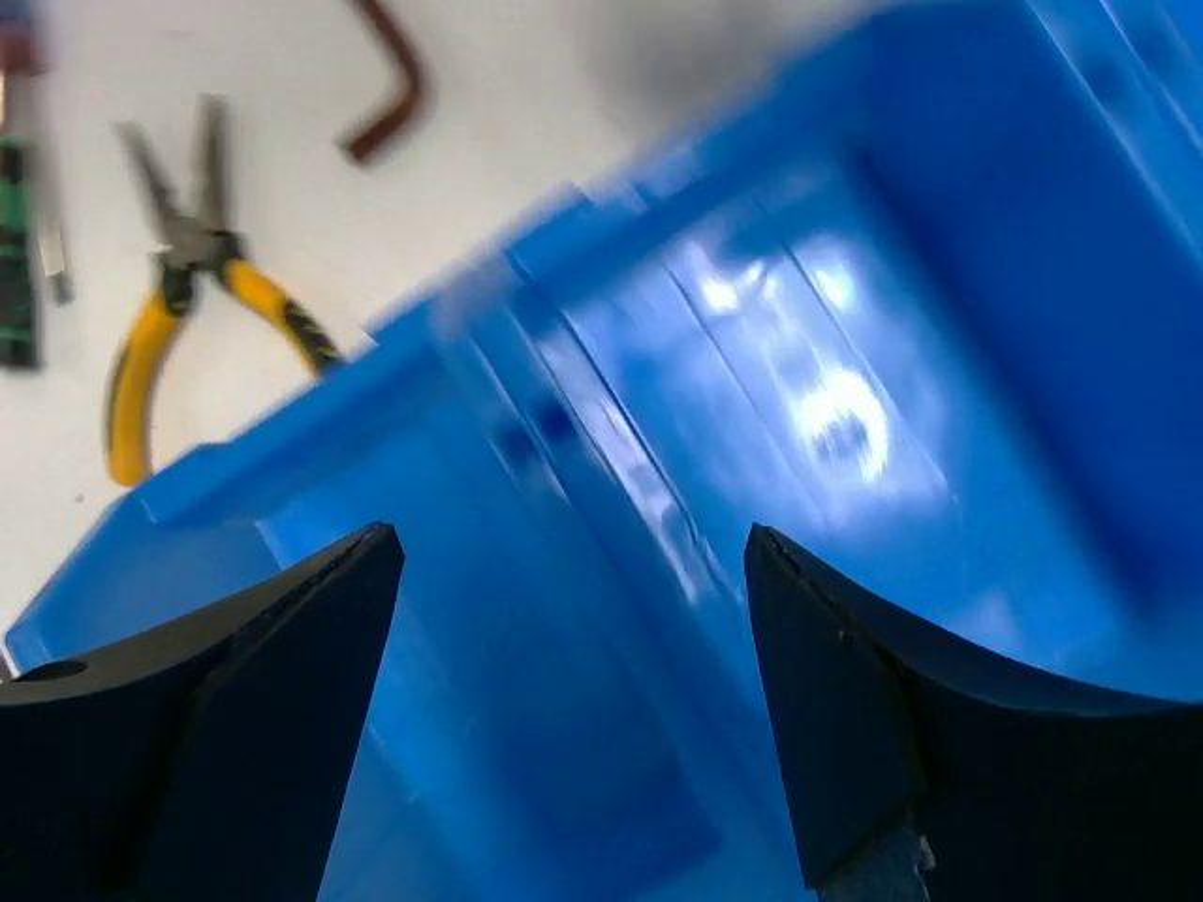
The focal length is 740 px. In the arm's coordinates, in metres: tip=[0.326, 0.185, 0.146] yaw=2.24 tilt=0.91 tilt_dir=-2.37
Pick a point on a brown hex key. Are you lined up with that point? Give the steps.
Brown hex key: at (399, 113)
Spot straight below the gripper: (589, 534)
Offset right in the picture ≈ -0.092 m
Offset up in the picture ≈ 0.157 m
Picture right, in the arm's axes = (cos(yaw), sin(yaw)) = (cos(2.24), sin(2.24)) = (-0.620, 0.784)
Picture up, in the arm's axes = (-sin(yaw), cos(yaw)) = (-0.784, -0.620)
Move = offset right * picture right + offset up * picture up = -0.092 * (-0.620, 0.784) + 0.157 * (-0.784, -0.620) = (-0.066, -0.169) m
New position = tip + move = (0.326, 0.185) + (-0.066, -0.169) = (0.260, 0.016) m
Length of the move = sqrt((-0.066)^2 + (-0.169)^2) = 0.181 m
Lined up (within 0.02 m)? 0.181 >= 0.02, so no
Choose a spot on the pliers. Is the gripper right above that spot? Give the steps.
Pliers: at (198, 243)
Spot straight below the gripper: (589, 534)
Offset right in the picture ≈ -0.177 m
Offset up in the picture ≈ 0.107 m
Picture right, in the arm's axes = (cos(yaw), sin(yaw)) = (cos(2.24), sin(2.24)) = (-0.620, 0.784)
Picture up, in the arm's axes = (-sin(yaw), cos(yaw)) = (-0.784, -0.620)
Move = offset right * picture right + offset up * picture up = -0.177 * (-0.620, 0.784) + 0.107 * (-0.784, -0.620) = (0.026, -0.205) m
New position = tip + move = (0.326, 0.185) + (0.026, -0.205) = (0.352, -0.020) m
Length of the move = sqrt(0.026^2 + (-0.205)^2) = 0.207 m
Lined up (within 0.02 m)? 0.207 >= 0.02, so no
